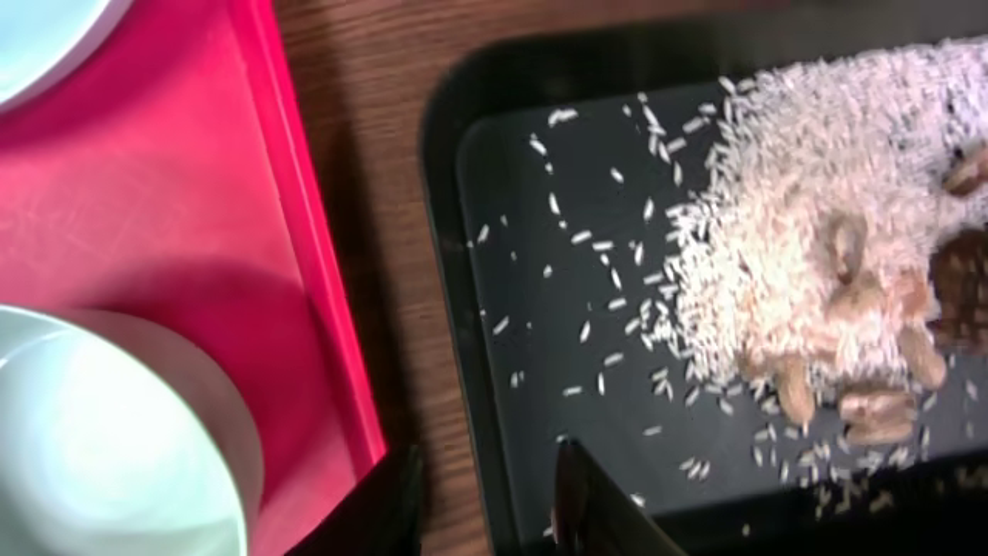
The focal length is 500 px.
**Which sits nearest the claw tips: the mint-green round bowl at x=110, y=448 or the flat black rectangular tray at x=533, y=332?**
The flat black rectangular tray.

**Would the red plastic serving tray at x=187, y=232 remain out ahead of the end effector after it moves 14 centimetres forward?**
Nope.

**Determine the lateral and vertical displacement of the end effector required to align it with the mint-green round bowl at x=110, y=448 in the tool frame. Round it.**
Left 12 centimetres, then down 5 centimetres.

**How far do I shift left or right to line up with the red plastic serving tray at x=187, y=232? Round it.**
Left 9 centimetres.

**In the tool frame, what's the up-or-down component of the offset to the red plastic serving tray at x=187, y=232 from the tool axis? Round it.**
Up 2 centimetres.

